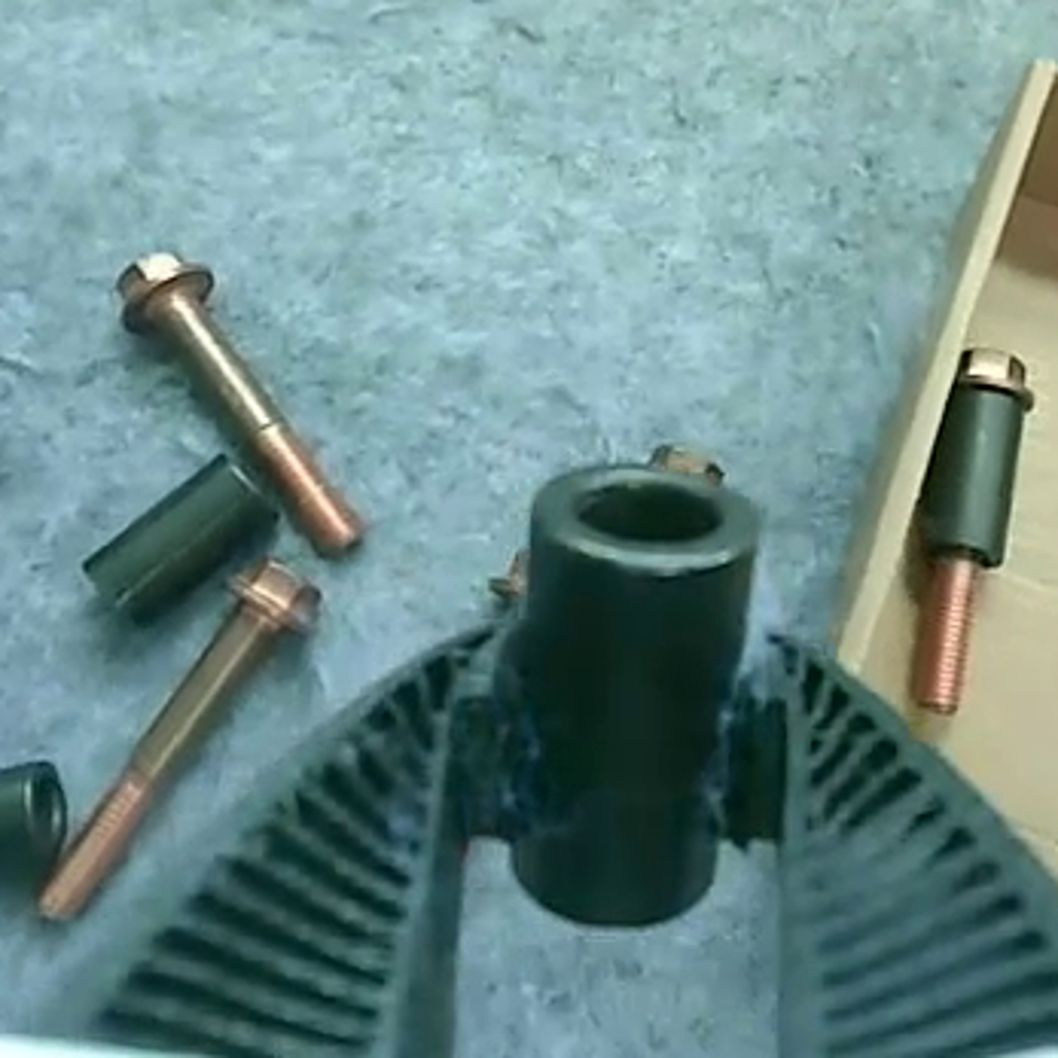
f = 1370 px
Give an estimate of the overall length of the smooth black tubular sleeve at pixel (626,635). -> 3.7 cm.
